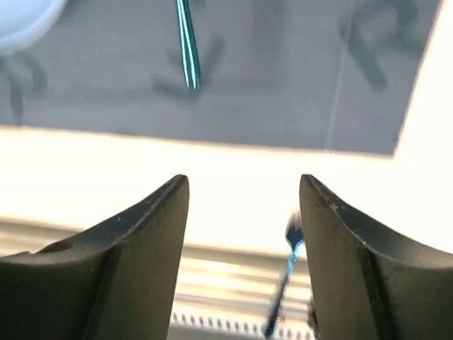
On which side, left or right, of the fingers is the spoon handle at x=182, y=24?

left

Is the fork at x=285, y=270 within a radius of 20 inches around the gripper fingertips? True or false?

true

Is the spoon handle at x=182, y=24 still farther away than 10 inches along the line the tool tip is pointing? True or false?

false

